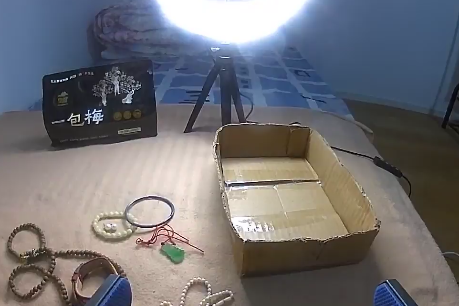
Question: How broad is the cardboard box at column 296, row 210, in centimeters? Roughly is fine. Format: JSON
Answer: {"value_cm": 19}

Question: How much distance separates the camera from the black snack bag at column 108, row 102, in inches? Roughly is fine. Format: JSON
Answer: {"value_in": 20}

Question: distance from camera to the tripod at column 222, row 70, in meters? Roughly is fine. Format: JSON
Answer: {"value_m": 0.50}

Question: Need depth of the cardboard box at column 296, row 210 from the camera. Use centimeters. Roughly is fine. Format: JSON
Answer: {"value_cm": 42}

